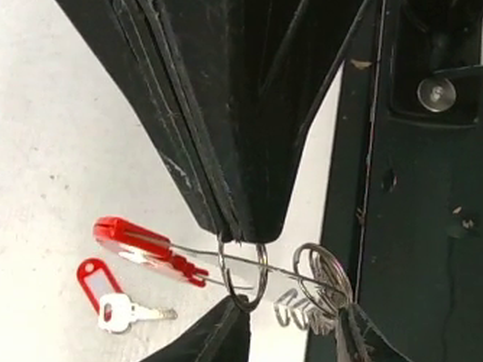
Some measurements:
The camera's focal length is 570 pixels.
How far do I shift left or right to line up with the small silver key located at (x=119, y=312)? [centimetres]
It's 13.3cm left.
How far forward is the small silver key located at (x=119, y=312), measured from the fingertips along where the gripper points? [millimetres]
136mm.
